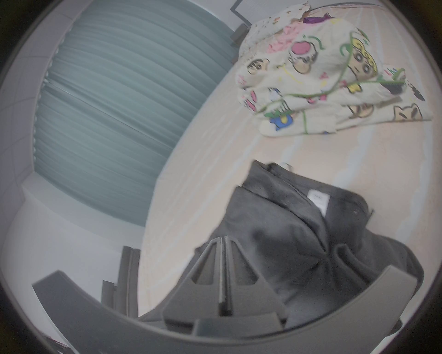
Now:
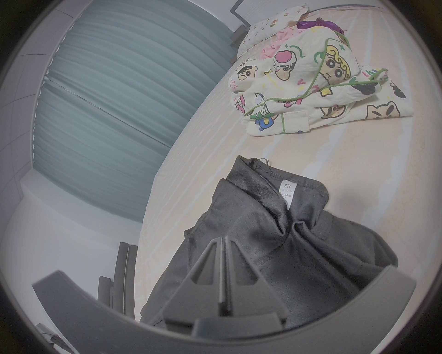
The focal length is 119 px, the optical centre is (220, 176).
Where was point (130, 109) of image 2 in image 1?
[130, 112]
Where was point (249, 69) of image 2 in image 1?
[259, 62]
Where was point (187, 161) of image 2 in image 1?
[191, 164]
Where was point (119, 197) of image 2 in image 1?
[122, 200]
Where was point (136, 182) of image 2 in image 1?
[138, 185]
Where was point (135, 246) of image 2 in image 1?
[138, 250]
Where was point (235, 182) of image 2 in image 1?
[251, 189]
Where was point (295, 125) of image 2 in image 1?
[320, 125]
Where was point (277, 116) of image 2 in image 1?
[297, 113]
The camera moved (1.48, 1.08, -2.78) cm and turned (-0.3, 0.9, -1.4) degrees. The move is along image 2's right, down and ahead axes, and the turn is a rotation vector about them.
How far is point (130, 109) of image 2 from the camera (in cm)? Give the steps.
Match in image 1: (130, 112)
Lens distortion: too large to triangulate
Depth by eye ≈ 105.9 cm
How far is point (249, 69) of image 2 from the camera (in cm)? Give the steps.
Match in image 1: (259, 62)
Lens distortion: too large to triangulate
Depth by eye ≈ 18.0 cm
